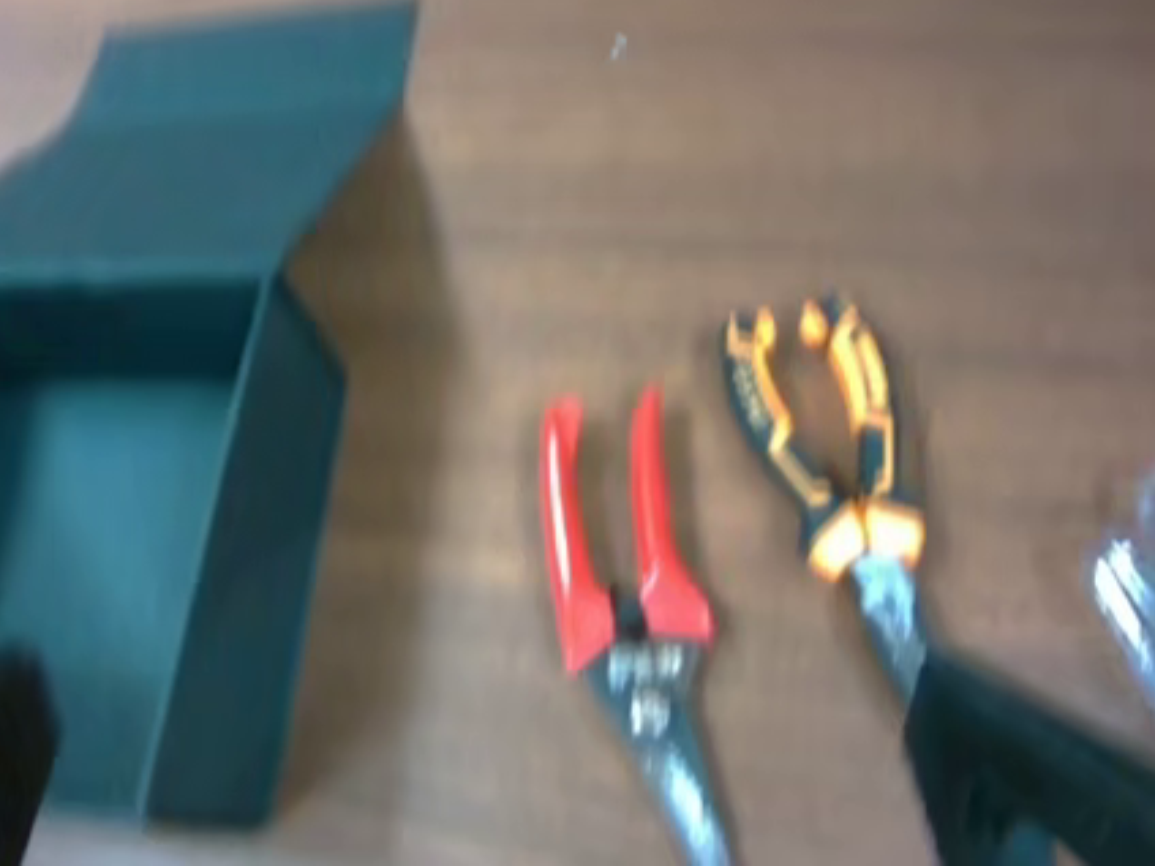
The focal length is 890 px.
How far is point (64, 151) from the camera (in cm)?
46.3
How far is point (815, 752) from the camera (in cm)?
28.1
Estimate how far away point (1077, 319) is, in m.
0.332
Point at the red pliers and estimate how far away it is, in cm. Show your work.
Position in the image: (638, 635)
Opposite edges: (563, 645), (711, 619)
Apparent span = sqrt((711 - 563)^2 + (645 - 619)^2) = 150 px
Actual span: about 5.0 cm
Distance = focal length * actual span / apparent span = 890 * 5.0 / 150 = 29.7 cm
